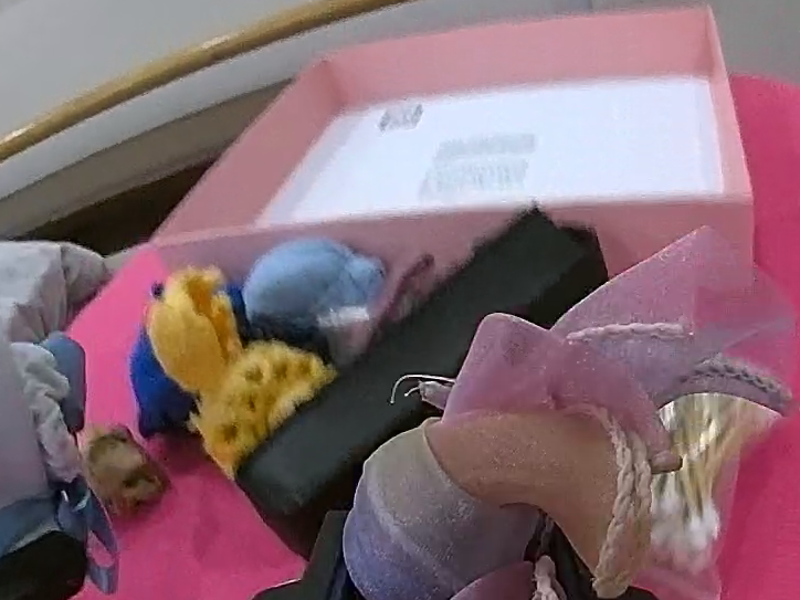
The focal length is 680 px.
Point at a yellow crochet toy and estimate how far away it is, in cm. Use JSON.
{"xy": [270, 380], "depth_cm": 22.7}
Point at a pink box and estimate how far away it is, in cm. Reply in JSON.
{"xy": [399, 150], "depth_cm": 41.0}
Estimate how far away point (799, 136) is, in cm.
32.4
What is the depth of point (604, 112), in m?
0.384
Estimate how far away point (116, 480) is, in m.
0.255
